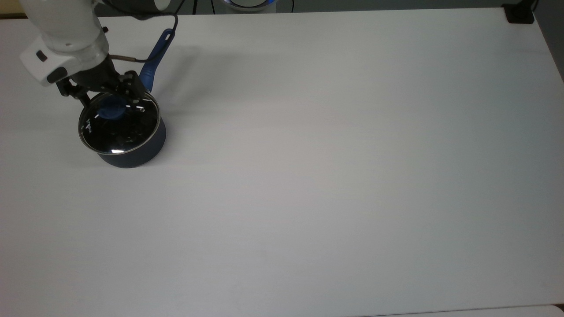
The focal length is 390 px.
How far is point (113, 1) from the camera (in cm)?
57.7
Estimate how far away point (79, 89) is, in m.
0.731
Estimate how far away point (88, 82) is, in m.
0.671
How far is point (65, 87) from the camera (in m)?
0.728
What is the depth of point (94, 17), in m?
0.596
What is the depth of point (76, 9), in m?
0.541
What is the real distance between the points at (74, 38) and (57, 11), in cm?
5.6
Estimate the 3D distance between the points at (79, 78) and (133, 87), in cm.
9.4
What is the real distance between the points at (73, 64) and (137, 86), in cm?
14.0
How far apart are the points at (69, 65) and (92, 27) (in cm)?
7.2
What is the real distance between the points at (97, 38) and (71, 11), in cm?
7.2
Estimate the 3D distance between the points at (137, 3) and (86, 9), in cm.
7.0
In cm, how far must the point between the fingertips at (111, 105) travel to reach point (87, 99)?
4.5
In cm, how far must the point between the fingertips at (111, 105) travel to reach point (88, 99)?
4.5
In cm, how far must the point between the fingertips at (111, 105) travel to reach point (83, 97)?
5.4
